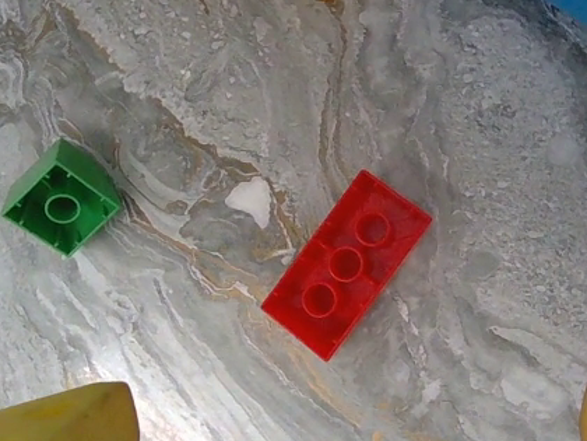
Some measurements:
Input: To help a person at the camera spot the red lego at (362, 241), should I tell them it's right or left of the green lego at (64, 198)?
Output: right
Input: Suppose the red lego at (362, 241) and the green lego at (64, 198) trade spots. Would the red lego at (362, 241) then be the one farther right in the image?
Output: no
